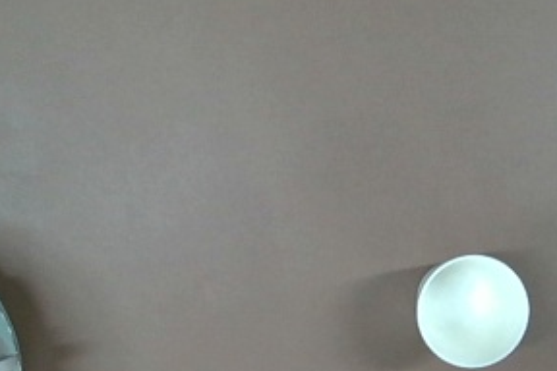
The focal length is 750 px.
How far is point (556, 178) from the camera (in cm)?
58.2
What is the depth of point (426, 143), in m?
0.579
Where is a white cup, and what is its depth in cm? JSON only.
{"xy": [472, 310], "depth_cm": 52.2}
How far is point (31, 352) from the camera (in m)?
0.601
